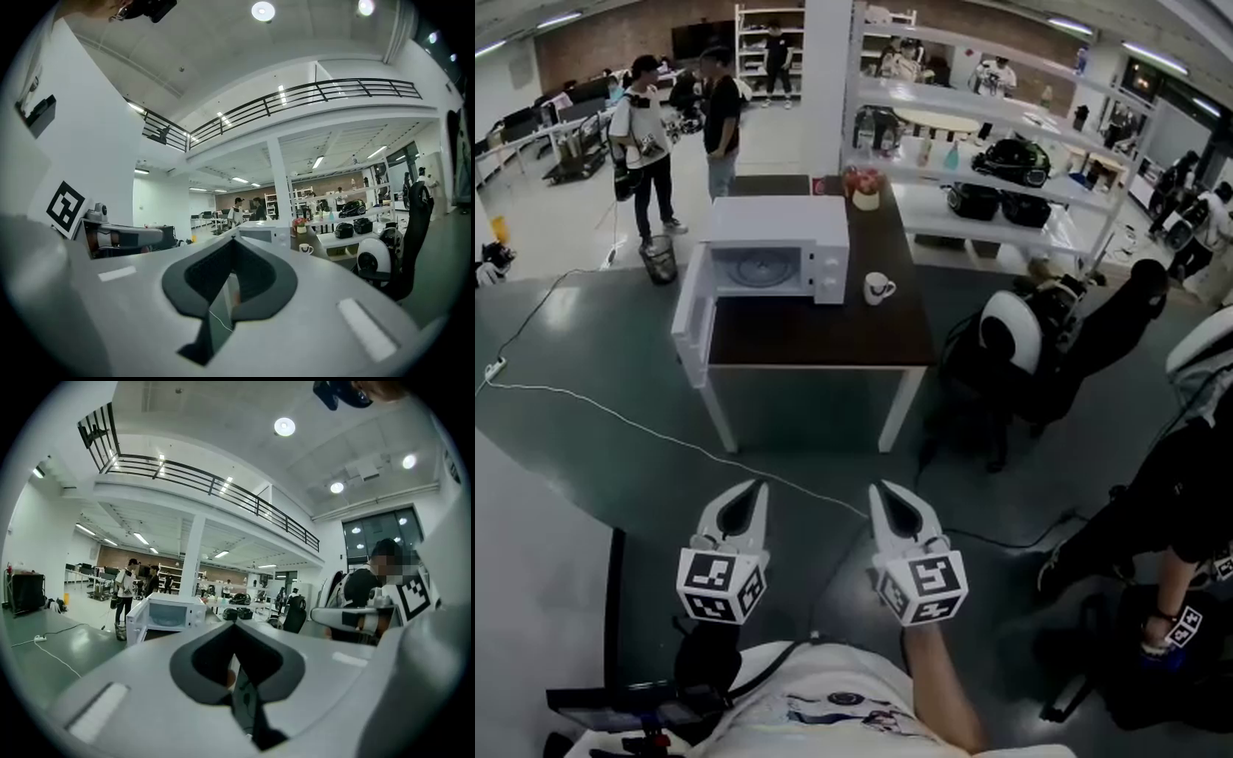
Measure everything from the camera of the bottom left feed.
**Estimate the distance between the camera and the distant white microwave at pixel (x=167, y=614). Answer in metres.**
approx. 0.82 meters

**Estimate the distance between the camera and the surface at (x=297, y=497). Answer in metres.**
approx. 3.53 meters

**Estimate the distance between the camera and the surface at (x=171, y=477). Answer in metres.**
approx. 1.83 meters

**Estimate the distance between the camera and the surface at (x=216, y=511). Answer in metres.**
approx. 1.98 meters

